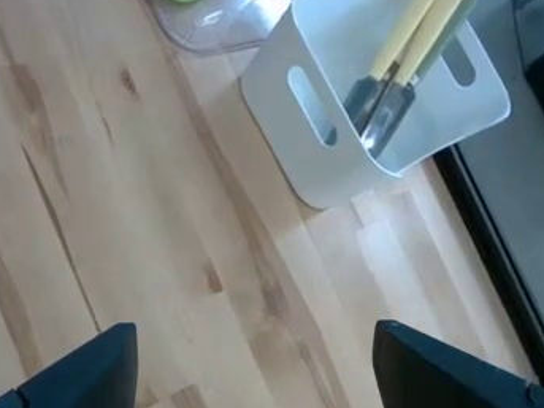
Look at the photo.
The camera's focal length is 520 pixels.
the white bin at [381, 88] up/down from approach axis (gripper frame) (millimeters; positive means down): -40
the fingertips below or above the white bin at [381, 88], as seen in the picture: below
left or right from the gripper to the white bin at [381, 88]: right
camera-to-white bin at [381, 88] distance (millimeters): 399
